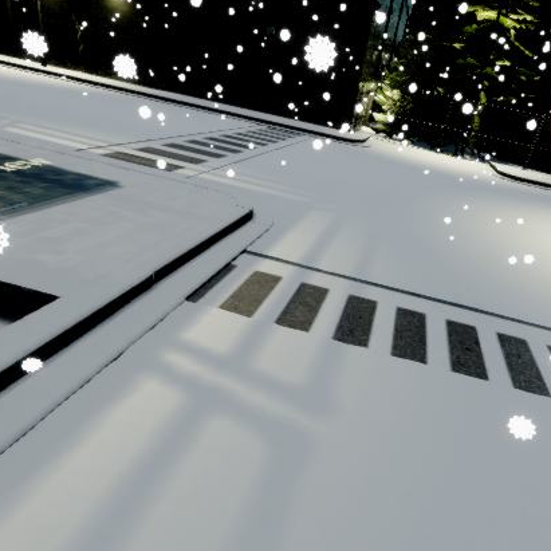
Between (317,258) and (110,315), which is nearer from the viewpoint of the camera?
(110,315)

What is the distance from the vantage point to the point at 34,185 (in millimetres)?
7516

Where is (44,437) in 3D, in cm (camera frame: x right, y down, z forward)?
(-160, 116, 312)

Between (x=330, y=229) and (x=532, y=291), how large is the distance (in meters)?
3.95

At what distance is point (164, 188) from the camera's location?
8.56 meters

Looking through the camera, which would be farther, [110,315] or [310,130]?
[310,130]

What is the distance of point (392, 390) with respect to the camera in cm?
406

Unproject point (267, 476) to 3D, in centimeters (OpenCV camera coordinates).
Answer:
(-5, 145, 295)

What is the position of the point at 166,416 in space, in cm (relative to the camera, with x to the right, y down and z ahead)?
(-84, 113, 342)

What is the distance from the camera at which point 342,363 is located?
172 inches

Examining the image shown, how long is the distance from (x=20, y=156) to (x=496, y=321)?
9015mm

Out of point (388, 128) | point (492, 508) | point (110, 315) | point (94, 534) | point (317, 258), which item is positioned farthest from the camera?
point (388, 128)

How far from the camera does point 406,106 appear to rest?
94.1 feet

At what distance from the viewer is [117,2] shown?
28299 millimetres

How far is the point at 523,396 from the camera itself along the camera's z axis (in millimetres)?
4208

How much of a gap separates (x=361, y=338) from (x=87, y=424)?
2977mm

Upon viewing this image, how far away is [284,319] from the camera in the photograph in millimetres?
5156

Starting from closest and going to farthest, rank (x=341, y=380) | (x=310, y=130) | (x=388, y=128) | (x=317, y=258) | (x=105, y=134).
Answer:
(x=341, y=380), (x=317, y=258), (x=105, y=134), (x=310, y=130), (x=388, y=128)

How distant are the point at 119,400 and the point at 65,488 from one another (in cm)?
86

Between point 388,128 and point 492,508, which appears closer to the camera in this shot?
point 492,508

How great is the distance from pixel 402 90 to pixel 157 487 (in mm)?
30561

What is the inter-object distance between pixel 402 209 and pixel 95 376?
30.8ft

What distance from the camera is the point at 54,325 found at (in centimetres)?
390
